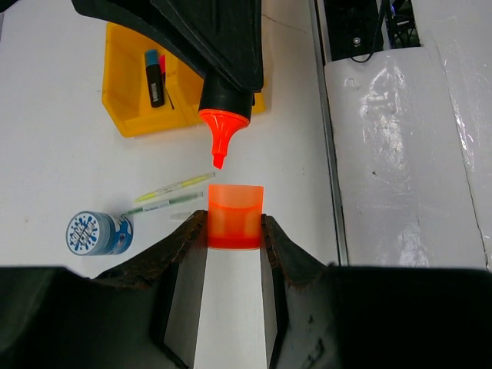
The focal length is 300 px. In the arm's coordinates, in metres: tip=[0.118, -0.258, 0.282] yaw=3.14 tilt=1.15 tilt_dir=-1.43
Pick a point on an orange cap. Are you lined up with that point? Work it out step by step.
Orange cap: at (234, 205)
Going straight down, the gripper lands at: (233, 220)
Gap right in the picture ≈ 0.005 m
Gap up in the picture ≈ 0.005 m
Picture right, in the arm's axes = (cos(yaw), sin(yaw)) = (cos(3.14), sin(3.14)) = (-1.000, 0.002)
Picture up, in the arm's axes = (-sin(yaw), cos(yaw)) = (-0.002, -1.000)
Move = gap right × picture right + gap up × picture up = 0.005 × (-1.000, 0.002) + 0.005 × (-0.002, -1.000) = (-0.005, -0.005) m
Target = tip + move = (0.118, -0.258) + (-0.005, -0.005) = (0.113, -0.263) m
Distance to move = √((-0.005)² + (-0.005)²) = 0.007 m
Lined up (within 0.02 m)? 0.007 < 0.02, so yes
